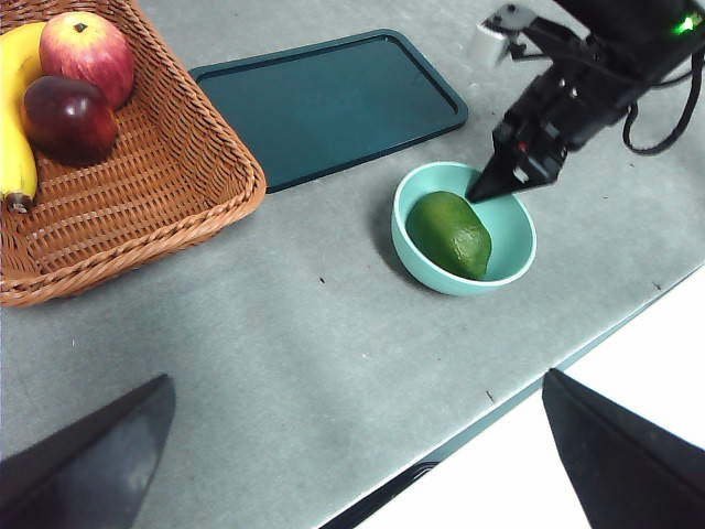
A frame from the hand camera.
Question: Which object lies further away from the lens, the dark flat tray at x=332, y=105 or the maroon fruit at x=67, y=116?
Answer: That would be the dark flat tray.

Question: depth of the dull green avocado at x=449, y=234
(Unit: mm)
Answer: 402 mm.

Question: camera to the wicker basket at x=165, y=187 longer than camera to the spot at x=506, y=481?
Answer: yes

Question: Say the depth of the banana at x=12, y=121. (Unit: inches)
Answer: It's about 14.5 in away.

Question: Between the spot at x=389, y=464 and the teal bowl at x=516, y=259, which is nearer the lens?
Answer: The nearer one is the spot at x=389, y=464.

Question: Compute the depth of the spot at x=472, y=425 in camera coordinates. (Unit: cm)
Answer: 36.8 cm.

